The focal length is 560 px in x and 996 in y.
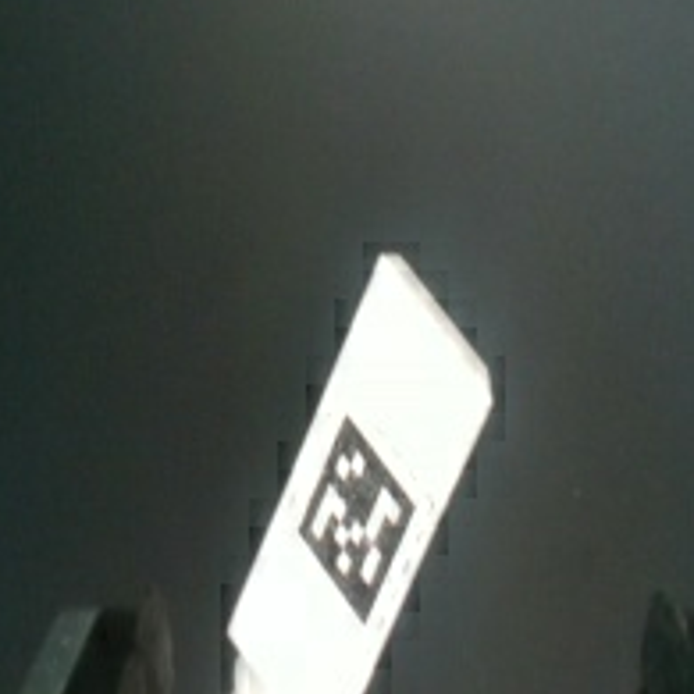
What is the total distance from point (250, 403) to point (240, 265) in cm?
2.3

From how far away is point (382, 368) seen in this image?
4.88 inches

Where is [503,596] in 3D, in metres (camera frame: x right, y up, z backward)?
(0.042, -0.038, -0.151)

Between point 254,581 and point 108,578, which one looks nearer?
point 254,581

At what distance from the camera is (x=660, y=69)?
13.7cm

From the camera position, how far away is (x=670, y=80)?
0.447 feet

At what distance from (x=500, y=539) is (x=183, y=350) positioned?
95mm

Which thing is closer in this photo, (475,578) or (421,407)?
(421,407)

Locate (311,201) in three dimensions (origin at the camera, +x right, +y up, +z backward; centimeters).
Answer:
(-1.0, 2.3, -15.7)

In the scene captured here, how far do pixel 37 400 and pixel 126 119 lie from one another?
57 millimetres

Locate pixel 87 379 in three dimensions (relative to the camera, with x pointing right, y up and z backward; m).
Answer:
(-0.078, -0.005, -0.174)

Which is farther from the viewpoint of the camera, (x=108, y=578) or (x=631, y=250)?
(x=108, y=578)

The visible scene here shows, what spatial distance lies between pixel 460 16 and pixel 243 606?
10.0 cm

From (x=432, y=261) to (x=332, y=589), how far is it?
0.056 meters

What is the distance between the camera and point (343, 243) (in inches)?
6.12

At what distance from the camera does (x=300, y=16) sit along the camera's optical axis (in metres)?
0.155

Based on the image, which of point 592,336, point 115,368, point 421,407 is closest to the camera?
point 421,407

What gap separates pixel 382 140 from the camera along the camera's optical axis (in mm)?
152

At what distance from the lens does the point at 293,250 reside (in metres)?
0.159

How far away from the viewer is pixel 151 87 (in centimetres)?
16.5

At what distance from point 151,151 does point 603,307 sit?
5.02 inches

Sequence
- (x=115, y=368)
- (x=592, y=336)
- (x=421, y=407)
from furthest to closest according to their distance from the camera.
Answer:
(x=115, y=368), (x=592, y=336), (x=421, y=407)

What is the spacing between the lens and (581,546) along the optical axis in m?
0.146
